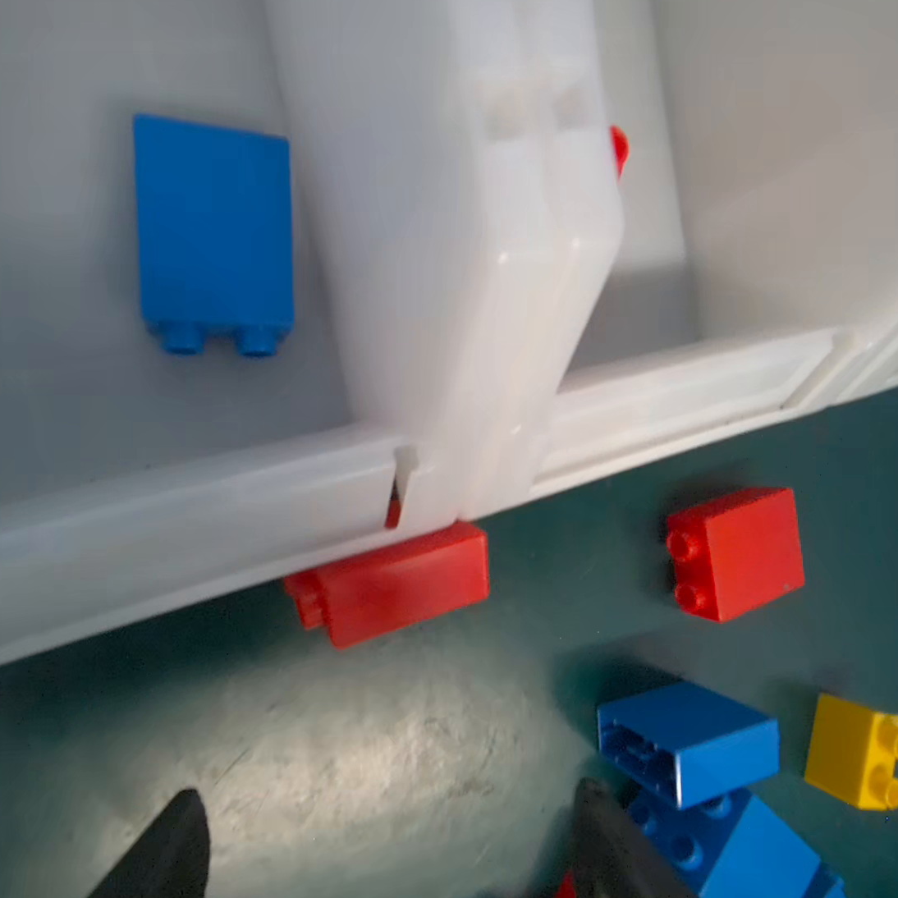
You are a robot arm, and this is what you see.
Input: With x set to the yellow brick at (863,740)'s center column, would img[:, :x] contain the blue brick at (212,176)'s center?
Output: yes
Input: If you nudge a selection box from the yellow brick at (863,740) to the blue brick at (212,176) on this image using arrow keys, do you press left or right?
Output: left
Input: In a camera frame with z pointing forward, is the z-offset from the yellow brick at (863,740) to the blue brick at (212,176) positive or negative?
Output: negative
